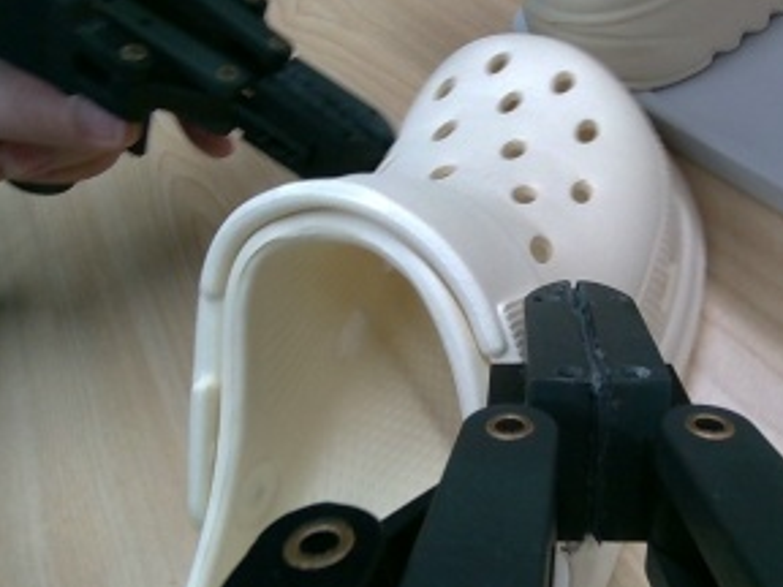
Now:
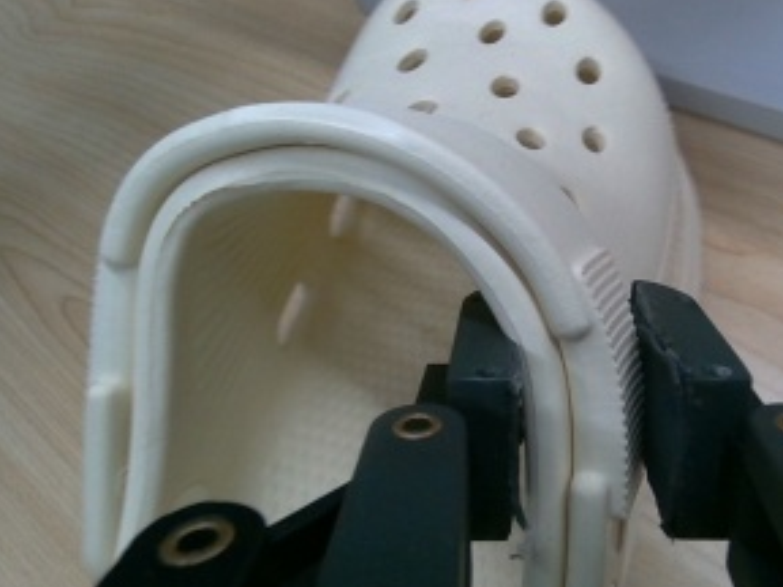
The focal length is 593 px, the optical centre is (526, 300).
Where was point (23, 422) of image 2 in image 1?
[169, 361]
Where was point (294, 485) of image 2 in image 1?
[332, 487]
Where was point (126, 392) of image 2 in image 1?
[217, 388]
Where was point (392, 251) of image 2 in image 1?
hidden
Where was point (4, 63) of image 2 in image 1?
hidden
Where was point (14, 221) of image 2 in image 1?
[207, 191]
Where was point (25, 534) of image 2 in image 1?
[149, 451]
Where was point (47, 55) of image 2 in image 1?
hidden
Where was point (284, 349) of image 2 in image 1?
[350, 372]
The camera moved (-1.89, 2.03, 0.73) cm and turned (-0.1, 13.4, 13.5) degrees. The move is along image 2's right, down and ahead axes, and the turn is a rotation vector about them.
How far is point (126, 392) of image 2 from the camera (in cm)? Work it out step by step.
Match in image 1: (217, 388)
Lens distortion: small
Without the rotation = (217, 388) rotated by (0.1, -13.4, -13.5) degrees = (50, 501)
Disparity in y = 501 - 392 = 109 px
Pixels from centre = 501 - 300 = 201 px
Depth = (focal length · move down - pixels from centre · move ahead) / disparity = (593 · 2.03 - 201 · 0.73) / 109 = (1203.79 - 146.73) / 109 = 1057.06 / 109 = 9.7 cm
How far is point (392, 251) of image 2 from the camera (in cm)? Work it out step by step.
Match in image 1: hidden, so can't triangulate
Depth ≈ 15.5 cm
